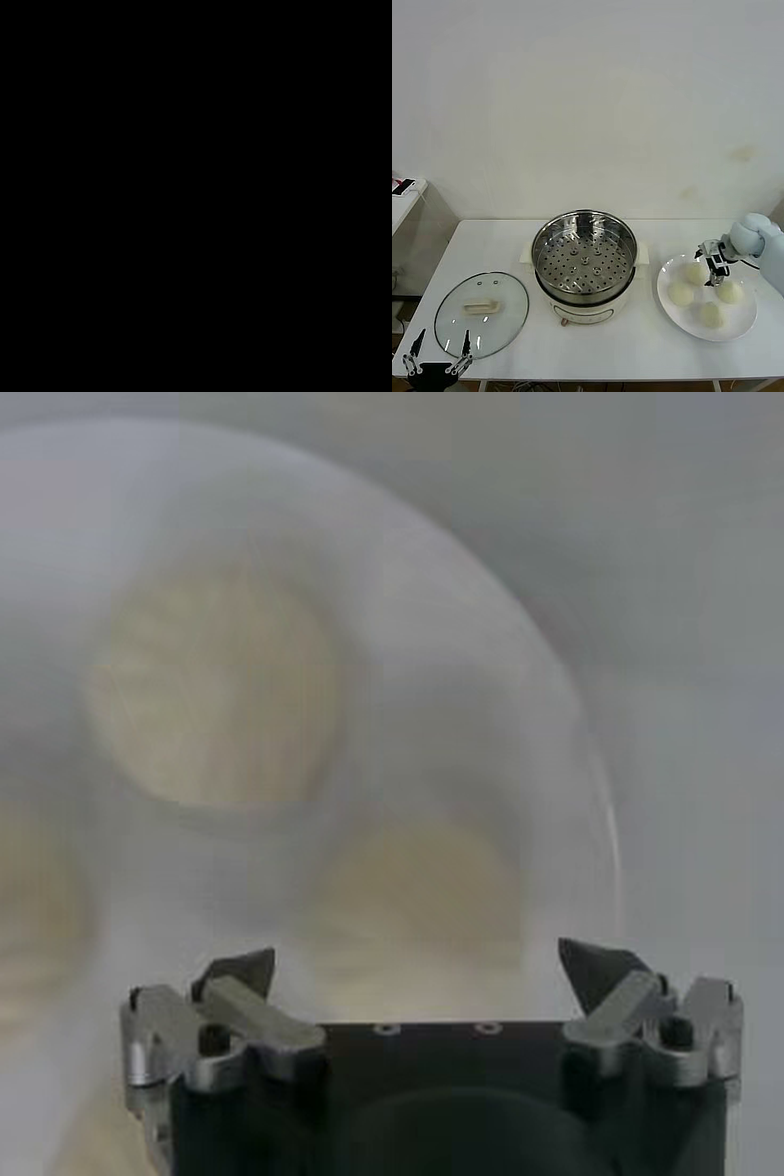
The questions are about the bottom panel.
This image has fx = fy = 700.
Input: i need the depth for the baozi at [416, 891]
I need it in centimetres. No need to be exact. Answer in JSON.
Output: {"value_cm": 26}
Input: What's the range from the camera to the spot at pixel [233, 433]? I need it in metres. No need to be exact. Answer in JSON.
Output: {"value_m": 0.22}
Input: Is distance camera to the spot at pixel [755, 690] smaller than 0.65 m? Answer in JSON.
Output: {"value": true}
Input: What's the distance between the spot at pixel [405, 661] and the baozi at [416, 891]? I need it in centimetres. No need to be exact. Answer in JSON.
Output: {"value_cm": 8}
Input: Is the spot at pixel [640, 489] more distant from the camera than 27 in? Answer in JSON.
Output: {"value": false}
